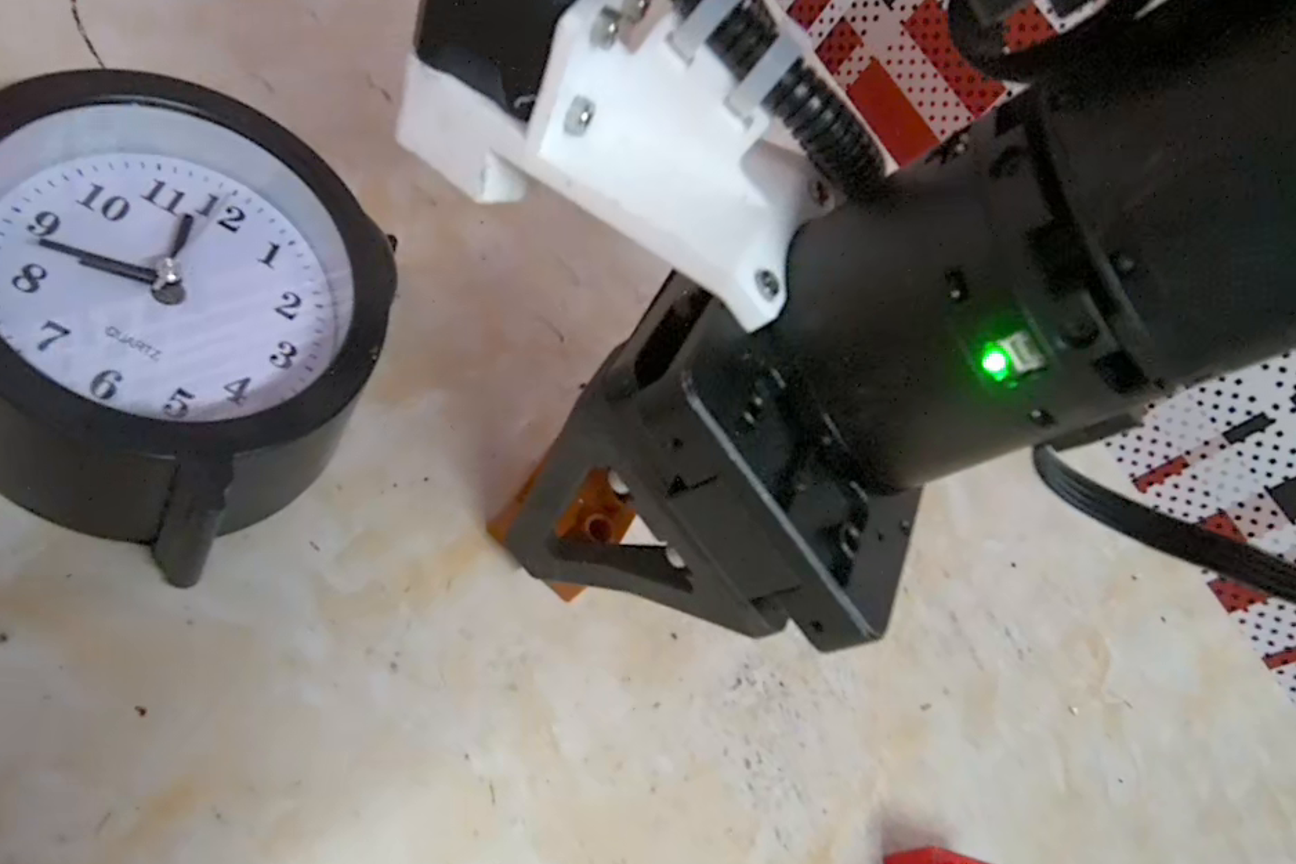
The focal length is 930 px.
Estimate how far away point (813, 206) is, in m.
0.188
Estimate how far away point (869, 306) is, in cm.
17.1
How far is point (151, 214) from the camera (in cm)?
23.1
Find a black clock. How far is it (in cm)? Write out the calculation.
Position in the image: (133, 322)
Edges: (25, 508), (231, 100)
Apparent size = sqrt((231 - 25)^2 + (508 - 100)^2) = 457 px
Physical size ≈ 10.8 cm
Depth = focal length * physical size / apparent size = 930 * 10.8 / 457 = 22.0 cm
